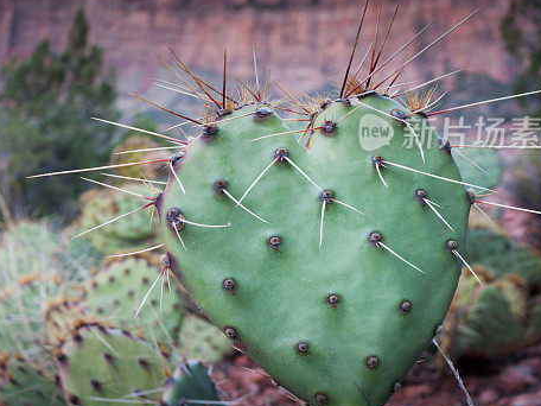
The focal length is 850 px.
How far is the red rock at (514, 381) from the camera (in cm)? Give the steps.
Edges: (497, 380), (535, 380)
True size: about 3.5 cm
Size in pixels = 535 - 497 = 38 px
Depth = focal length * true size / size in pixels = 850 * 3.5 / 38 = 78.3 cm
